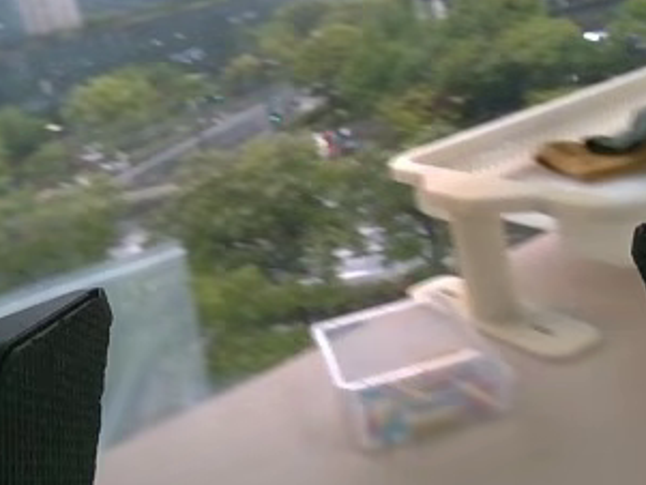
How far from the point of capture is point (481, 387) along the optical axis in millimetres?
492

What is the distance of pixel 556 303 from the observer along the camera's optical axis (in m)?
0.570

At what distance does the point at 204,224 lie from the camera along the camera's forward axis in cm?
102.8

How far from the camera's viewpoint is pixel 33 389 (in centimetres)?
8.0

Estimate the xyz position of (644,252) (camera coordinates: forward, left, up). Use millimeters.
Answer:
(109, -41, -1)

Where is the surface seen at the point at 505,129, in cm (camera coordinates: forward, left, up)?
(73.7, -15.7, 9.8)

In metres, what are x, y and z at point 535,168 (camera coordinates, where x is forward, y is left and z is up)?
(0.710, -0.176, 0.062)

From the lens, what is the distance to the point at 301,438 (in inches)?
18.88

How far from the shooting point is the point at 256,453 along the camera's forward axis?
471 mm

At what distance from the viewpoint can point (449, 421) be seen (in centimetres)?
47.1

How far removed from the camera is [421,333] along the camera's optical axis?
570mm

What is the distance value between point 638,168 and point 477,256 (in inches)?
6.88

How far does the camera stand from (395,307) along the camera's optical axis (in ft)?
1.989
